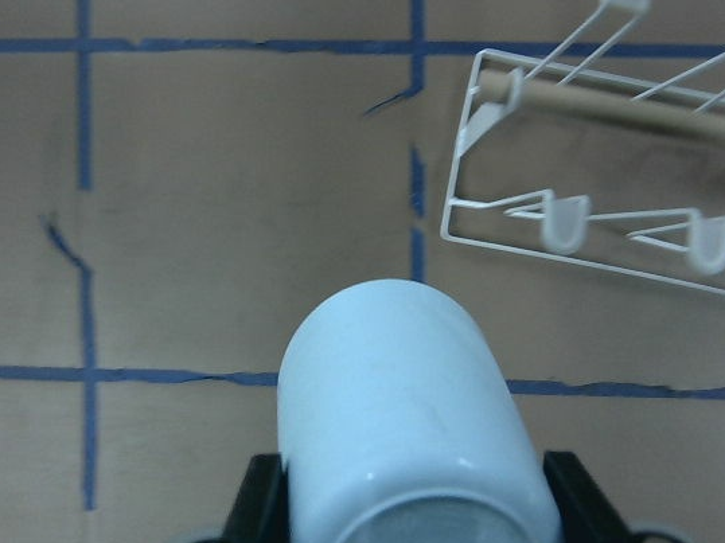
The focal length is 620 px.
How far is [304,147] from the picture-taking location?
439 mm

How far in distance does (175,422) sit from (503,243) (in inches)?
10.62

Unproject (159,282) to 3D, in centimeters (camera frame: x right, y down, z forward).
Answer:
(-14.7, 0.8, 45.2)

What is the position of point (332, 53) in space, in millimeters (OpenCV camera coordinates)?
(-21, -154, 433)

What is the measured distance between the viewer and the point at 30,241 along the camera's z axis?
45.5cm

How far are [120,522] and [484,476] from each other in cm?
42.9

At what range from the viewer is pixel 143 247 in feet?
1.478

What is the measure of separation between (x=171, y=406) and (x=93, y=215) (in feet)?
0.491

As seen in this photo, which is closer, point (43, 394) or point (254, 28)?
point (254, 28)

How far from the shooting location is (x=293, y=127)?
43.8cm

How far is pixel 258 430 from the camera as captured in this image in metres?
0.455

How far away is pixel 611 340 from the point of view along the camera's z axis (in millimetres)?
437

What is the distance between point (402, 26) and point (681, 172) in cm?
21.8

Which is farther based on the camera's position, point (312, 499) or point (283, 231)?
point (283, 231)

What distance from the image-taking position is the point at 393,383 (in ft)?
0.452

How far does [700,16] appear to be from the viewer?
0.418 m

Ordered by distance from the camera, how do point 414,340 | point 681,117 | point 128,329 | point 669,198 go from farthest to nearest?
1. point 128,329
2. point 669,198
3. point 681,117
4. point 414,340

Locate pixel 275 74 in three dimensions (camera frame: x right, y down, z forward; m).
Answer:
(-0.062, -0.139, 0.436)

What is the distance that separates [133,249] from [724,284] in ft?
1.371

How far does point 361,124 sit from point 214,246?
136 mm

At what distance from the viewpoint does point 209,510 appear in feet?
1.515

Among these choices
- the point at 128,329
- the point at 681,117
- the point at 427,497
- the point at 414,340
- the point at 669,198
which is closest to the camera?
the point at 427,497

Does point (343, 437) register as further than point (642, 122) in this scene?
No
